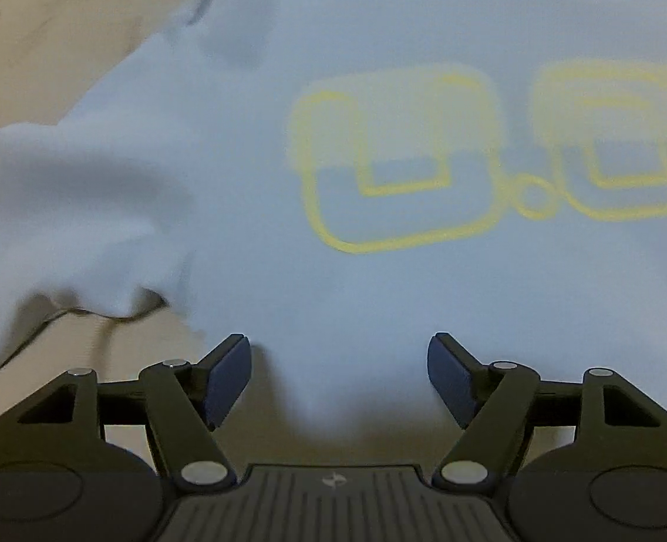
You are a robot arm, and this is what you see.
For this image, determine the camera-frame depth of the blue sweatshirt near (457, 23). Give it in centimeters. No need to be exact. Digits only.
18
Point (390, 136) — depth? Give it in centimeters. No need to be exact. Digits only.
18
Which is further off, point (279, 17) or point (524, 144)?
point (279, 17)
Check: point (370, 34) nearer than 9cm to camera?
No
